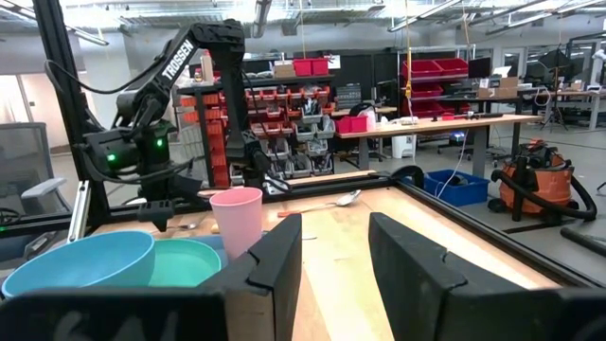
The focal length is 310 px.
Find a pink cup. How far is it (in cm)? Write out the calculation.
Position in the image: (242, 236)
Edges: (219, 228), (261, 215)
Apparent span = √((261 - 219)² + (228 - 215)²) = 44 px
Physical span ≈ 6.6 cm
Distance = focal length × physical span / apparent span = 310 × 6.6 / 44 = 46.5 cm
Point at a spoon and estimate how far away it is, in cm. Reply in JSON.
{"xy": [350, 197], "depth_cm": 71.8}
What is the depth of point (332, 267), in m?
0.457
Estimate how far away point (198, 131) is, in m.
2.637
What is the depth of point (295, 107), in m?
2.296
